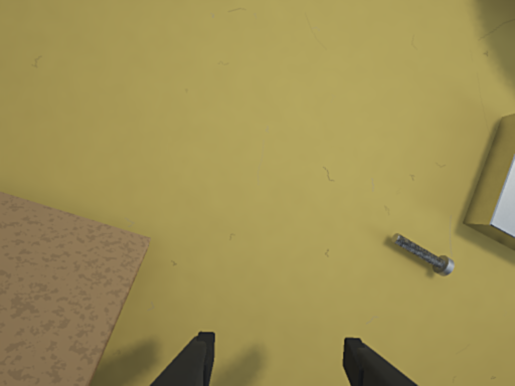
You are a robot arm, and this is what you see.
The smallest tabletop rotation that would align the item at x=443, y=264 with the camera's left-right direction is 29 degrees.
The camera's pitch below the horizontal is 77 degrees.
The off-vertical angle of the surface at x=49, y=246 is 33 degrees.
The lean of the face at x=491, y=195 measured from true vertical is 0 degrees.
